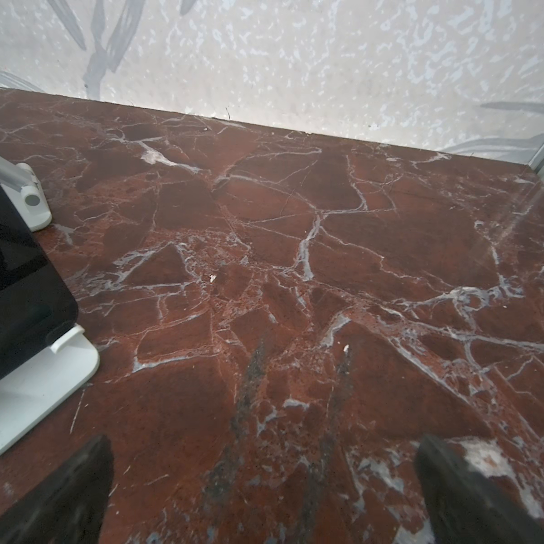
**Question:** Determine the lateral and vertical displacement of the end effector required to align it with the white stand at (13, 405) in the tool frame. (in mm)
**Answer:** left 123 millimeters; down 33 millimeters

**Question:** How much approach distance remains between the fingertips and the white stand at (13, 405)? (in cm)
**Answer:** 4.4 centimeters

